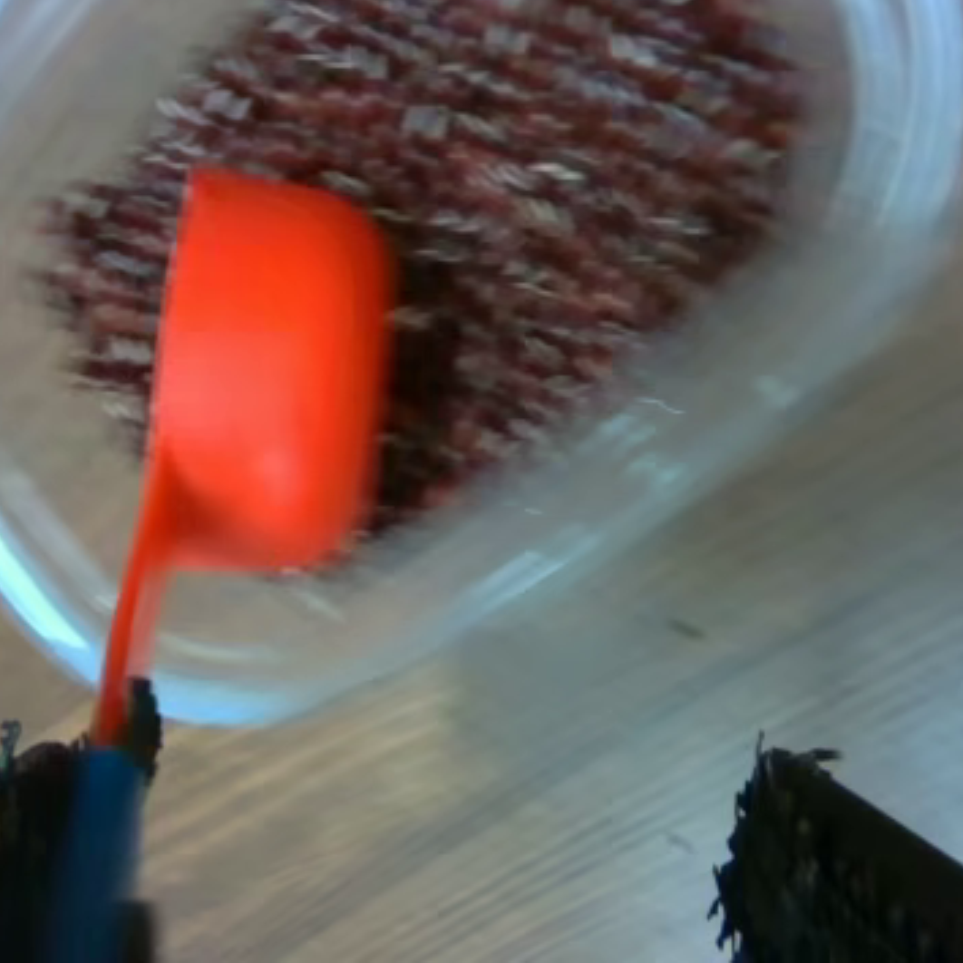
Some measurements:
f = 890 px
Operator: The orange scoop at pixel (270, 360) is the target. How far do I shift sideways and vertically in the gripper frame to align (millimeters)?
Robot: 25 mm to the left, then 30 mm up.
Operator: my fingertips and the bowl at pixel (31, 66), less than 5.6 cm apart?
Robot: No.
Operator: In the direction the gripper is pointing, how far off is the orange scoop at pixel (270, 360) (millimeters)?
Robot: Approx. 57 mm.
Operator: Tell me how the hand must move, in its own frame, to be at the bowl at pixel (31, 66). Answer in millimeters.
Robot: 62 mm to the left, then 72 mm up, then 76 mm forward.
